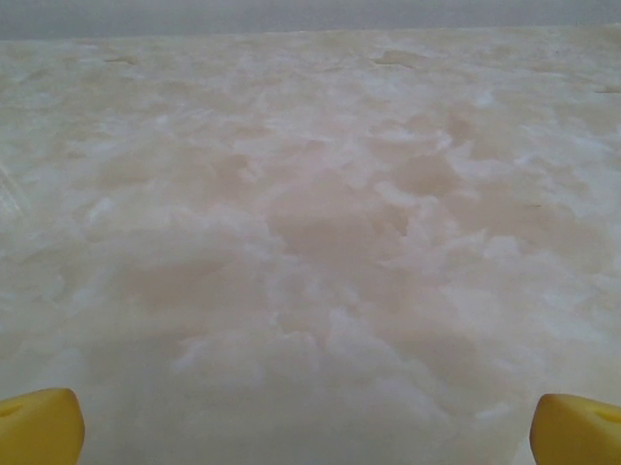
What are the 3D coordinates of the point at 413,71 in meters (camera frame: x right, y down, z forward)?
(0.077, -0.120, 0.344)

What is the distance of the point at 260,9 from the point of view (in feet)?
1.32

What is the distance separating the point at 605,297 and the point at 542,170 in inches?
3.55

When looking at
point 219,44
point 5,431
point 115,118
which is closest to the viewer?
point 5,431

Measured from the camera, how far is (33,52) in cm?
36.9

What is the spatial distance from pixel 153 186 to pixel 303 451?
0.17m

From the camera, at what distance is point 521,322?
0.627 feet

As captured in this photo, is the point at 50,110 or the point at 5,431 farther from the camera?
the point at 50,110

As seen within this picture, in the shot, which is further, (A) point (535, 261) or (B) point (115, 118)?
(B) point (115, 118)

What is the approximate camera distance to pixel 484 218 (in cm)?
23.4

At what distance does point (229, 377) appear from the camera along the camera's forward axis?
0.17m

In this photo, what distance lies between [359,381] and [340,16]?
348 millimetres

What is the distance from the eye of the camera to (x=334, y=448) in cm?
15.4

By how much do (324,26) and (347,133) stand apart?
180 mm

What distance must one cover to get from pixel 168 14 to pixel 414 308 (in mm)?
347

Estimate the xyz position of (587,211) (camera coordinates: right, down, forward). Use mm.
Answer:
(145, -11, 239)

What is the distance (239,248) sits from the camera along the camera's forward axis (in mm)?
219

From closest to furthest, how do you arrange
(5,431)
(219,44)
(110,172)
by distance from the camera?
(5,431) → (110,172) → (219,44)

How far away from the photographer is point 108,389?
6.60 inches

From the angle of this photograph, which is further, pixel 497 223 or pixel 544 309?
pixel 497 223

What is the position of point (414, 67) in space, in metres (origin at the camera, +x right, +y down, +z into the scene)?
(0.079, -0.126, 0.350)

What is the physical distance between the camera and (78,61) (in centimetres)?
35.8

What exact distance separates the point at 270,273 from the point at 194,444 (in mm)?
81
